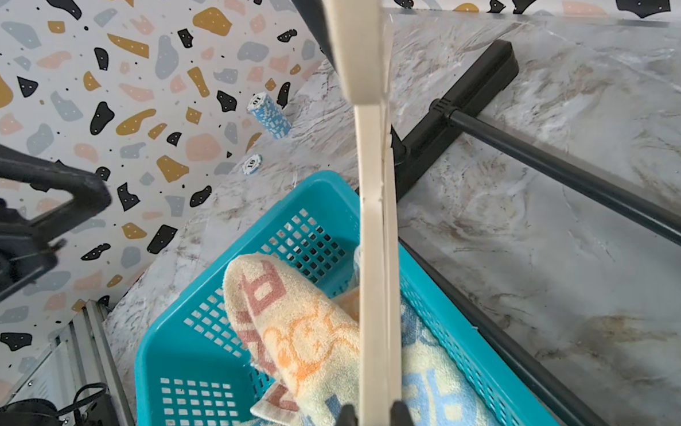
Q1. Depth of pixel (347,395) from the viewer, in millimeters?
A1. Roughly 279 mm.

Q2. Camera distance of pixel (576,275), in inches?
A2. Pixel (576,275) sits about 12.5 in away.

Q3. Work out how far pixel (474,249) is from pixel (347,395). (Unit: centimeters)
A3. It comes to 18.6 cm.

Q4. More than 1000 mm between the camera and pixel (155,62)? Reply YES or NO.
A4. NO

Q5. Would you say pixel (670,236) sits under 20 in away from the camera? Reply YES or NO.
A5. YES

